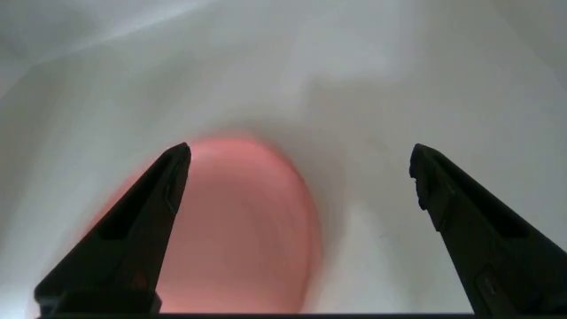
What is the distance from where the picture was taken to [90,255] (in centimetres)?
7.0

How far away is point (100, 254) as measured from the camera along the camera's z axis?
0.070 metres

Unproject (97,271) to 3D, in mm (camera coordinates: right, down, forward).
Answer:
(-42, 25, 65)

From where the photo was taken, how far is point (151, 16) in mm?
398

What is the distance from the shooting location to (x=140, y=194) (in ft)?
0.296

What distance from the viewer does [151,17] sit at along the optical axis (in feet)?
1.310

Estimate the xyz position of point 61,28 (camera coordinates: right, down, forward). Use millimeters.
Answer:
(-325, -197, 418)

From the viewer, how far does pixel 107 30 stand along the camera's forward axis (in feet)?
1.357

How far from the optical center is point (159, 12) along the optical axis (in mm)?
396

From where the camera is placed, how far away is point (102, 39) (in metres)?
0.421

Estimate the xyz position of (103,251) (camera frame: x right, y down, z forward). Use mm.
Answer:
(-44, 22, 71)

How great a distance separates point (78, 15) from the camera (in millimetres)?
405
